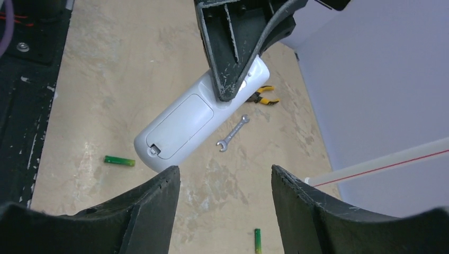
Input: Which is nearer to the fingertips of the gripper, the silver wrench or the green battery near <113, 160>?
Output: green battery
